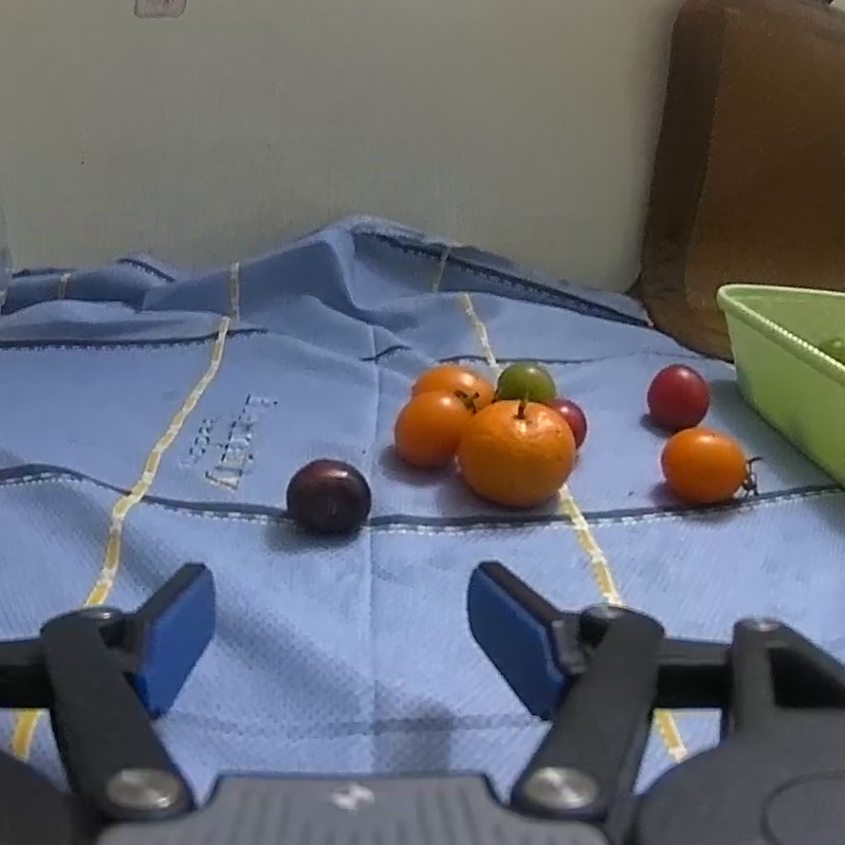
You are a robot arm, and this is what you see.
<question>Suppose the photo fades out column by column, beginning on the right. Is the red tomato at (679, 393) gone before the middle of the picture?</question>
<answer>yes</answer>
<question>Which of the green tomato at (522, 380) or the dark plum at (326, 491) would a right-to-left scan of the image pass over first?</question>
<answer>the green tomato</answer>
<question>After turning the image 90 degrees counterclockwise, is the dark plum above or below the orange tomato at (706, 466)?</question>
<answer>below</answer>
